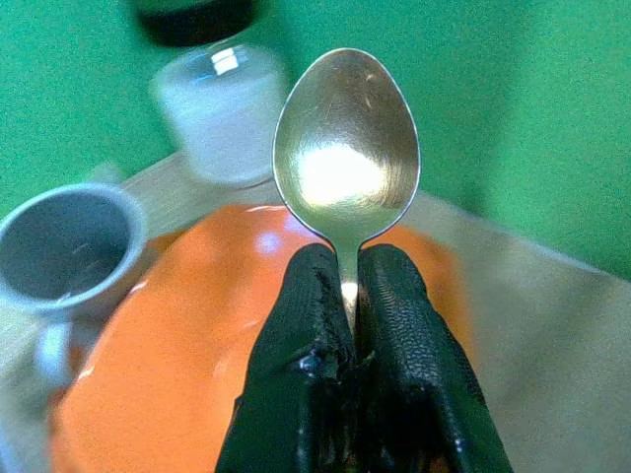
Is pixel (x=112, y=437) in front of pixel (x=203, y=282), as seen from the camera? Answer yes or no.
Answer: yes
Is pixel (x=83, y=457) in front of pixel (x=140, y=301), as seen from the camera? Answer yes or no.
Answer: yes
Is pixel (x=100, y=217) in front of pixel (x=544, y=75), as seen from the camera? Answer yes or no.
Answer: no
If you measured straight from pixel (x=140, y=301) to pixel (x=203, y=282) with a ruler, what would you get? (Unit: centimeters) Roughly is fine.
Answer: approximately 4 cm
